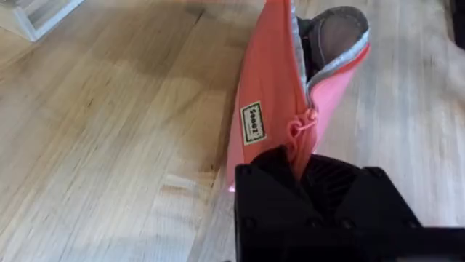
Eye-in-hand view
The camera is 26 cm above the work surface.
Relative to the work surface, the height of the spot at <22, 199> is 0 cm.
